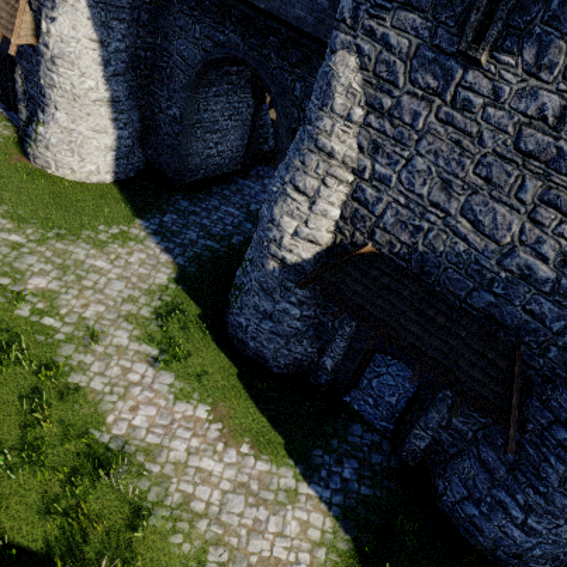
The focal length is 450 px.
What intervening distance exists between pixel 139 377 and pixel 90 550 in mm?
4166

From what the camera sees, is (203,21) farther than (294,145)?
Yes

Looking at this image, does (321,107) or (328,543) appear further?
(328,543)

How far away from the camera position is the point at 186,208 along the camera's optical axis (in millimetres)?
19452

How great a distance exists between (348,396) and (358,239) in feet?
17.8

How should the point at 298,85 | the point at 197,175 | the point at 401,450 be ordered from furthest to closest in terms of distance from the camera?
the point at 197,175
the point at 298,85
the point at 401,450

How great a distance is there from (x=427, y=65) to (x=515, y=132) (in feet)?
7.32

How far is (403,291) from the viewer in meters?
10.5

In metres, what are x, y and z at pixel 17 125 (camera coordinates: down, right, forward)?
(-6.96, -11.34, 21.06)

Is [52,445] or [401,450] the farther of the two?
[401,450]

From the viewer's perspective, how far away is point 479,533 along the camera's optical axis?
35.5ft

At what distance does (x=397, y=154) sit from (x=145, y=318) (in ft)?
30.5

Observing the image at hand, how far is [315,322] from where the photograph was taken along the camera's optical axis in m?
13.5

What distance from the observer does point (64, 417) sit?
12026 mm

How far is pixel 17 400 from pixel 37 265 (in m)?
4.90

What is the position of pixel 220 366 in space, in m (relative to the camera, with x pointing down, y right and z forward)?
(2.40, -1.76, 14.00)

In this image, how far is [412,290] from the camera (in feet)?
34.1

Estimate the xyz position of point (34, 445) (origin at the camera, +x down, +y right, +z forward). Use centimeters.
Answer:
(359, -549, 1143)

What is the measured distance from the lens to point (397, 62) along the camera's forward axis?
8.77 meters

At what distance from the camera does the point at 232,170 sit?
2292 cm

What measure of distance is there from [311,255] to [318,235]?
63 centimetres

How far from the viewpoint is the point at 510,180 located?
820 cm

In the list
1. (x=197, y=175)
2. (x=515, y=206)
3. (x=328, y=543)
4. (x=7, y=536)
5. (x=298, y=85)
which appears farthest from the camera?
(x=197, y=175)
